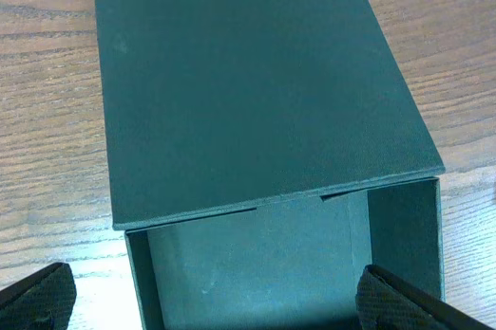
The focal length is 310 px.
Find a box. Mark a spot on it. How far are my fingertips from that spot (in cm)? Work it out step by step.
Where the fingertips would meet: at (209, 280), depth ≈ 9.5 cm
Box: at (273, 155), depth ≈ 18.3 cm
Forward = object depth - fingertip depth = 18.3 - 9.5 = 8.8 cm
Right of the fingertips ≈ 3.7 cm
Down from the fingertips ≈ -4.3 cm
Straight-line distance = sqrt(forward^2 + right^2 + down^2) = sqrt(8.8^2 + 3.7^2 + (-4.3)^2) = 10.5 cm
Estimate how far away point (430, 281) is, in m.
0.203
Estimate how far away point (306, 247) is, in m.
0.272
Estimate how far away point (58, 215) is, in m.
0.245
